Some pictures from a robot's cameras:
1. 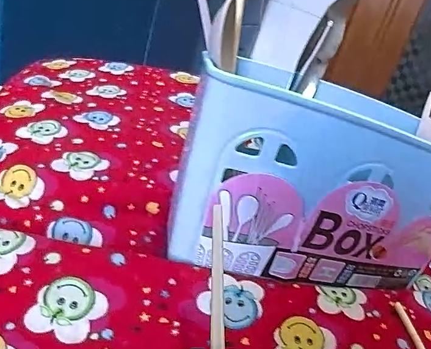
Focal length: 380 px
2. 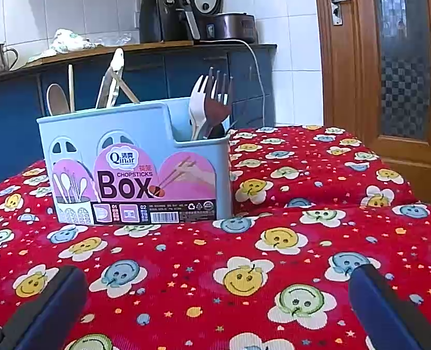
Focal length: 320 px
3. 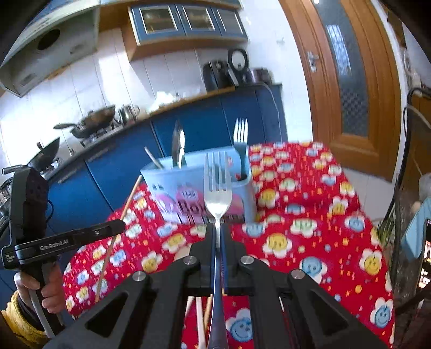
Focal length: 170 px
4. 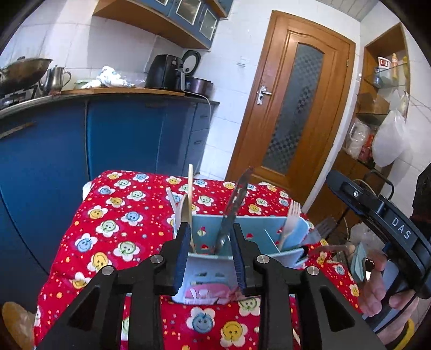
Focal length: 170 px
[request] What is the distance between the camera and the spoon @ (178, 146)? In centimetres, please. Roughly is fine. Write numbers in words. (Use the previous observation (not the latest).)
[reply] twenty-nine centimetres
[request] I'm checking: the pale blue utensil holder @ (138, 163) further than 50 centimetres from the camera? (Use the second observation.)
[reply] nope
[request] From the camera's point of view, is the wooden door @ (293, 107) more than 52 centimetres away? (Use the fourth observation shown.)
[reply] yep
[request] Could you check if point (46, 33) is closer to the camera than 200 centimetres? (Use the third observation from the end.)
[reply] yep
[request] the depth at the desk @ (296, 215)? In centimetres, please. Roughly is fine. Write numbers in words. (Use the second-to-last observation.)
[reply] twenty-five centimetres
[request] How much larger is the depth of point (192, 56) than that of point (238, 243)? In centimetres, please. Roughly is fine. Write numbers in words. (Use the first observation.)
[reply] one hundred one centimetres
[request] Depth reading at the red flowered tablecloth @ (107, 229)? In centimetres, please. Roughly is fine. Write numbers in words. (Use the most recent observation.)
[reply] twenty-four centimetres
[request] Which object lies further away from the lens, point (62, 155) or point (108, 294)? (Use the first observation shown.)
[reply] point (62, 155)
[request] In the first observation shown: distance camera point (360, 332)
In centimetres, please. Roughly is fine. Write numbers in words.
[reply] nineteen centimetres
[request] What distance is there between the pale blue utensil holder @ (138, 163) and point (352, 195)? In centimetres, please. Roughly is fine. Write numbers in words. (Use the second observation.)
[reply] twenty-two centimetres
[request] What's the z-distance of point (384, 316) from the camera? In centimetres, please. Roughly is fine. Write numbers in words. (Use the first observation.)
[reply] twenty-one centimetres
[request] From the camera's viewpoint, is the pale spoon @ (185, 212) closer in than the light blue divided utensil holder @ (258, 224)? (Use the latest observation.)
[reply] yep
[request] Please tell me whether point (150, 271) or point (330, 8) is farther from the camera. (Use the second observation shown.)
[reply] point (330, 8)
